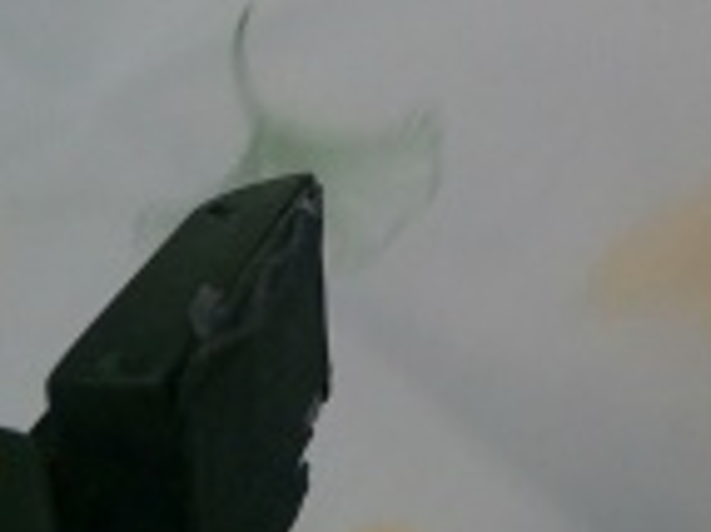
Which is nearer in depth, the spot at pixel (539,330) or the spot at pixel (77,405)?
the spot at pixel (77,405)
How distant is the spot at pixel (479,221) from the spot at pixel (440,400)? No need to be exact.
3 centimetres
How far is the spot at pixel (464,161) from where the picture was taken? No need to be exact.
20 centimetres
how far apart the spot at pixel (405,395) and the spot at pixel (464,161)
No need to be exact.
5 centimetres
The spot at pixel (479,221) — depth? No need to be exact.
19 centimetres
camera to the spot at pixel (380,365) distance pls
No need to be exact.
18 centimetres
